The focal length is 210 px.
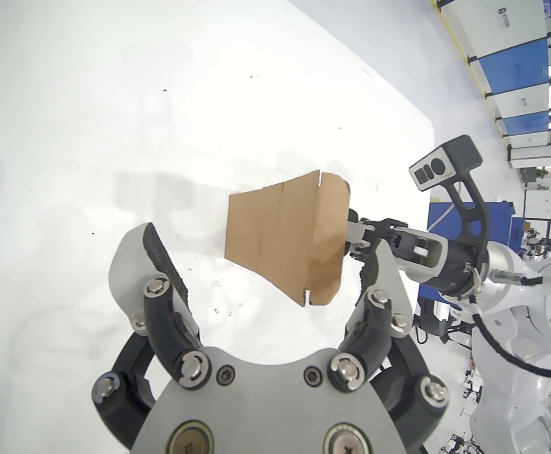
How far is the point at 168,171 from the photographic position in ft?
0.689

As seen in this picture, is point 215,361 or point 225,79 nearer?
point 215,361

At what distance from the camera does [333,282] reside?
13.0cm

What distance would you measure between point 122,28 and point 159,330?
0.268 meters

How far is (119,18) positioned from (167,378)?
0.376 meters

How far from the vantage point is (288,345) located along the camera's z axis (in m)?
0.333

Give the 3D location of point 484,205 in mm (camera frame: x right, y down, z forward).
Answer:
(215, -27, 190)

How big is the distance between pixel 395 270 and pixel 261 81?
27.9 centimetres

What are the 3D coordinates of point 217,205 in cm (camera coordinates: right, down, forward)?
(-6.0, -3.2, 24.4)

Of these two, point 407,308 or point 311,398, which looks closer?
point 311,398

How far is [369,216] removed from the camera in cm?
42.7

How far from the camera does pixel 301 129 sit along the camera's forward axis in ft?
1.002

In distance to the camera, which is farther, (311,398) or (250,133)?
(250,133)

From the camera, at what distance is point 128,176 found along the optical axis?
0.626 feet

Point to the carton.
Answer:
[284, 245]

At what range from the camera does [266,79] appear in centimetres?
26.5

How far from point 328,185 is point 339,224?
0.082 ft

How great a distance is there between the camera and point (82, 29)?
15.5 cm
